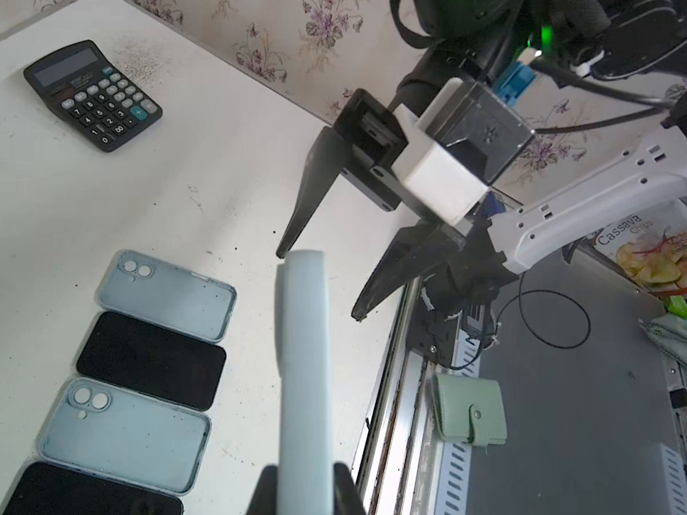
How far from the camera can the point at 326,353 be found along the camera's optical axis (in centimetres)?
8.4

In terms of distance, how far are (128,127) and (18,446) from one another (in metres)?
0.399

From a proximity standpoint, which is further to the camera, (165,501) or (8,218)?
(8,218)

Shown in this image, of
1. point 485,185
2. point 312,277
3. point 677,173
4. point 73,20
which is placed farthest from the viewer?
point 73,20

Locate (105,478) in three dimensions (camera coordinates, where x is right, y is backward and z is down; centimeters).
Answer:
(-22.8, -35.2, 19.7)

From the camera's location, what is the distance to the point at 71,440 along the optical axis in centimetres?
35.5

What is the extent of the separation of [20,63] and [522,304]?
0.868 metres

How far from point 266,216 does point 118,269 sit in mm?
215

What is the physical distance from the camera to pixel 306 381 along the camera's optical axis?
3.20 inches

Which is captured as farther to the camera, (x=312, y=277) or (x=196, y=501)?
(x=196, y=501)

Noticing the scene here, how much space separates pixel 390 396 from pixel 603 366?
0.424m

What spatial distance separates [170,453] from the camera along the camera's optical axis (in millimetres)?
385

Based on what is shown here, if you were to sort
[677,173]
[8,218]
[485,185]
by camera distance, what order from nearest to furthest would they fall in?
[485,185]
[677,173]
[8,218]

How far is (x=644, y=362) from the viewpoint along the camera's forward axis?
29.81 inches

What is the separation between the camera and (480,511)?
1.624 feet

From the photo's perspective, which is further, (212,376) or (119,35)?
(119,35)

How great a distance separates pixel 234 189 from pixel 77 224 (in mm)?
213

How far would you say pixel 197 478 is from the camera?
387mm

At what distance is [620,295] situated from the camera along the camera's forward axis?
0.830 metres

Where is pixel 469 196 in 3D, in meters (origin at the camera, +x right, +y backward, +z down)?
(0.068, -0.226, -0.031)

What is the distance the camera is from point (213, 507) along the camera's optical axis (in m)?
0.382

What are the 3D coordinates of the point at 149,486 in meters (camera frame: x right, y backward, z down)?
(-0.190, -0.364, 0.209)

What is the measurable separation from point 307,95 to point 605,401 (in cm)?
74.1
